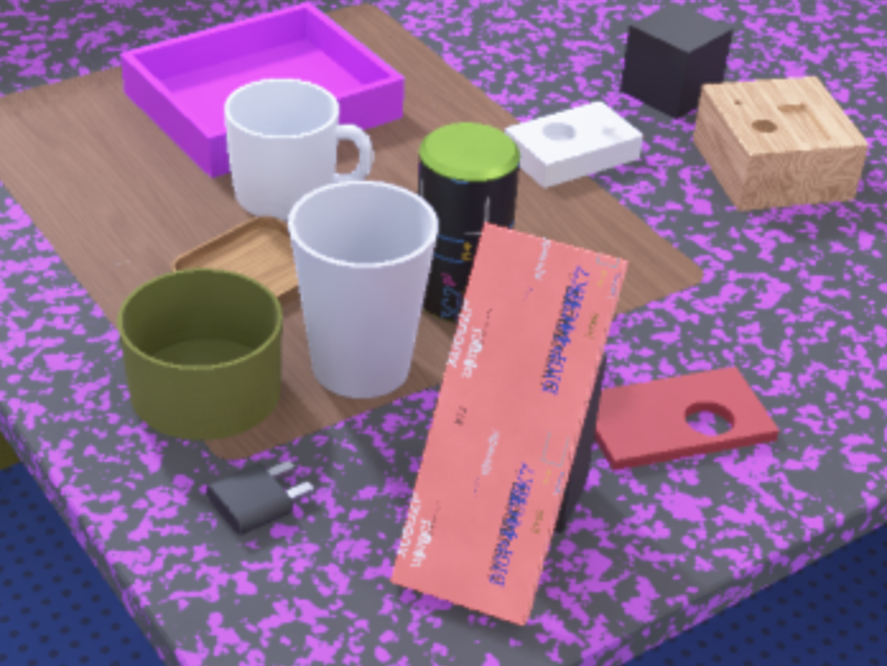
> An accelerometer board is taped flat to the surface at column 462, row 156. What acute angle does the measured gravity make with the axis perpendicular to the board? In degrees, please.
1 degree
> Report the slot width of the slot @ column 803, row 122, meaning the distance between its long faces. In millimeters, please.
25 mm
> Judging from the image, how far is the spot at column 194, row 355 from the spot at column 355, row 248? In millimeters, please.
127 mm
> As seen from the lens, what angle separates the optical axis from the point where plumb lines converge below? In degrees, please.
52 degrees
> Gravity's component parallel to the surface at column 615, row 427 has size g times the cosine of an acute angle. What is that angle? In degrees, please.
89 degrees
